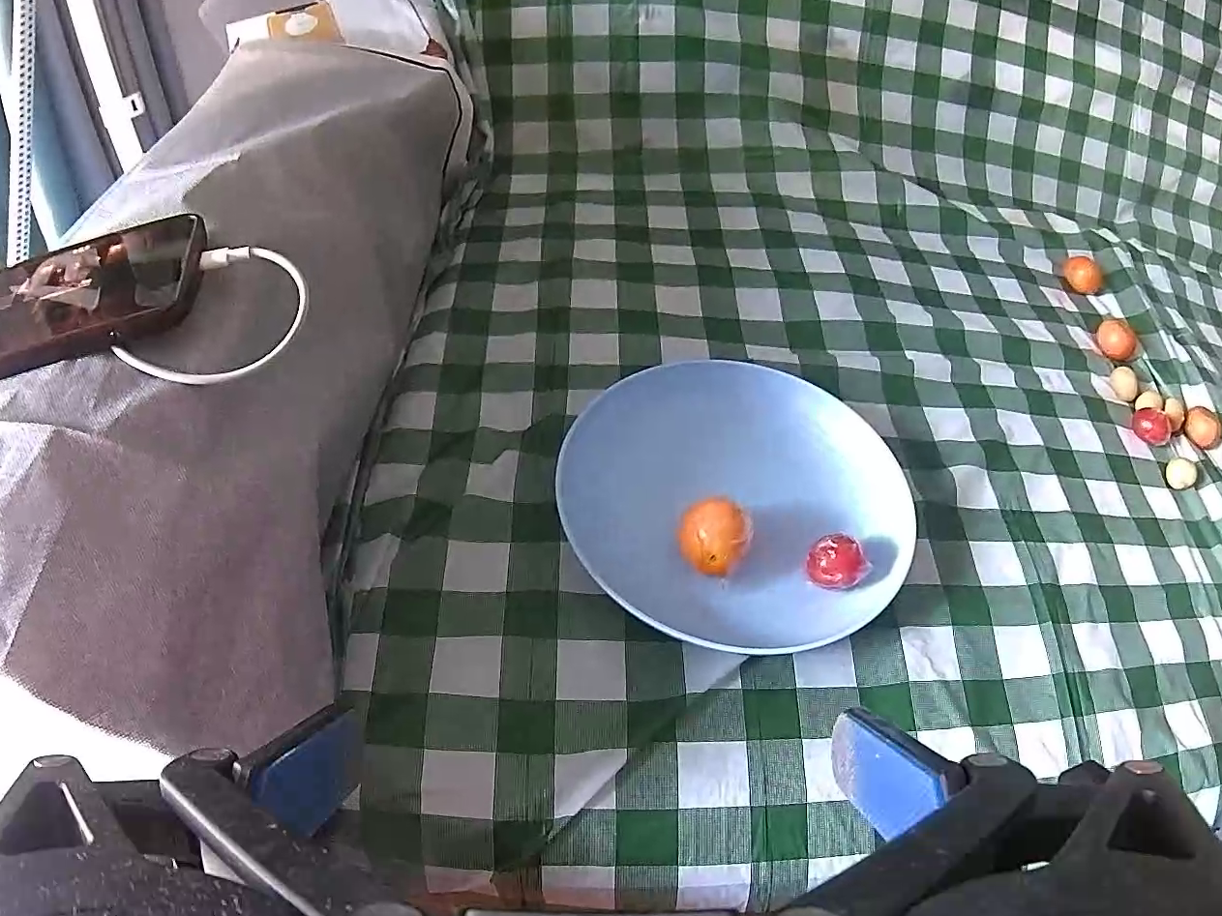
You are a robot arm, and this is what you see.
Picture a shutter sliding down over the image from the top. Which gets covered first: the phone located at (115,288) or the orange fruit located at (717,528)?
The phone

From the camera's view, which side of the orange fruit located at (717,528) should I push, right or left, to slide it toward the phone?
Right

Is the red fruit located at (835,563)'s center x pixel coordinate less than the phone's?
No

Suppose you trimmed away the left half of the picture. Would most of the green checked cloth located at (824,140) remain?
Yes

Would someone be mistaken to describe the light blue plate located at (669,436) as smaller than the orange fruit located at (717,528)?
Yes

